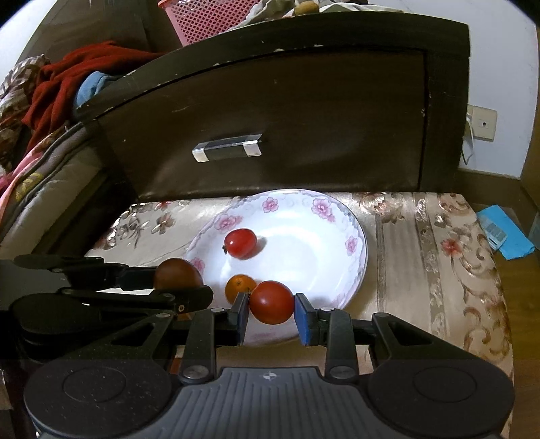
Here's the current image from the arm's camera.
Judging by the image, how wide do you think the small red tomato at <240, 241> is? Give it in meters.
Around 0.033 m.
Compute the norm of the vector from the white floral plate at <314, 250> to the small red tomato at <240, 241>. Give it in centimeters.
Around 7.4 cm.
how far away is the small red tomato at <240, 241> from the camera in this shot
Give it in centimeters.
Around 25.4 cm.
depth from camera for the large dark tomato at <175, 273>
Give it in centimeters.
Around 17.4 cm.
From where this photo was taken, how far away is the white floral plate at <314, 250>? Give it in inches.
Around 9.6 in.
